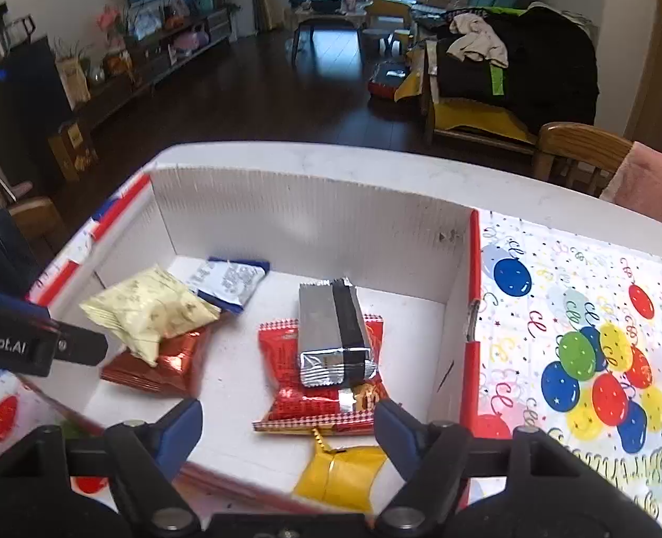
The distance between the lens and the dark floor at (272, 97) is 2.51m.
Between pixel (43, 41) and the silver packet at (331, 335), the object deeper in the scene is pixel (43, 41).
From where the picture was taken, pixel (25, 358) is about 0.11m away.
From the lens, pixel (426, 106) is about 1.83m away.
